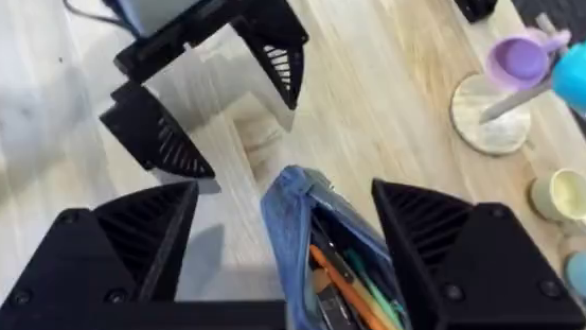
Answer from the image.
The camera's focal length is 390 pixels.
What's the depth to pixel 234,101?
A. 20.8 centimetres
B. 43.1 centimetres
B
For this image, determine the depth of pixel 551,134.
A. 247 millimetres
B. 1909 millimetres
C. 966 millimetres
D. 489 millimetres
D
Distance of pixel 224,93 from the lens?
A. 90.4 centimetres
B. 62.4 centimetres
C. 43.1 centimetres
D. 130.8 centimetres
C
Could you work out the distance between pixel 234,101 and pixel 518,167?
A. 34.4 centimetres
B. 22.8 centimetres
A
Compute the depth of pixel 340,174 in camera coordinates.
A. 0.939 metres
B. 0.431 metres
B
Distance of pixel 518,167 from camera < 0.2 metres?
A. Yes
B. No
B
